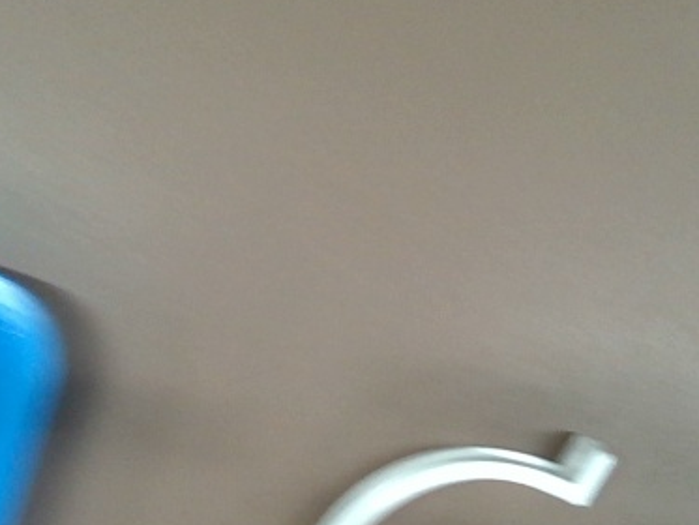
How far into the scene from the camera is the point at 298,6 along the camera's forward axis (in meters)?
0.323

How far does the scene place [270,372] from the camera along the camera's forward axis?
314 mm

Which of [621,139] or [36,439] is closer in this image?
[36,439]

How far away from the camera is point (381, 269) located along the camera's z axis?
12.58 inches

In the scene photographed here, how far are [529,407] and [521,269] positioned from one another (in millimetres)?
61

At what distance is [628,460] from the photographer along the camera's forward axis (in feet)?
1.059

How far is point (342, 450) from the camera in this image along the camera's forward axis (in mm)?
315

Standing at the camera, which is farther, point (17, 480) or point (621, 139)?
point (621, 139)

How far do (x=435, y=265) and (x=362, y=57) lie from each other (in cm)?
9.5

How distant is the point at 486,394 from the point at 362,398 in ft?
0.180

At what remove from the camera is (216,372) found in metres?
0.313

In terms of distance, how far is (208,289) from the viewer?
0.314m

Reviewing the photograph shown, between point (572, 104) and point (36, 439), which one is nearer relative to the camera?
point (36, 439)

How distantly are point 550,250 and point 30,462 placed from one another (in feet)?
0.809

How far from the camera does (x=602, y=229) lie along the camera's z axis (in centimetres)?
32.6

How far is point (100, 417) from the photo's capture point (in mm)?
308

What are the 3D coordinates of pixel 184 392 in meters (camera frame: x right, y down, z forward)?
(-0.072, 0.057, 0.312)

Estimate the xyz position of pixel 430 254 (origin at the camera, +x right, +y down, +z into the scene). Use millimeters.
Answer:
(35, -3, 321)

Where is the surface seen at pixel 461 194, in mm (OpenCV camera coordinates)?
(48, -29, 323)

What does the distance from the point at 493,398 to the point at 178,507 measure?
0.484 feet

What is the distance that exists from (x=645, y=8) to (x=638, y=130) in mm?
52
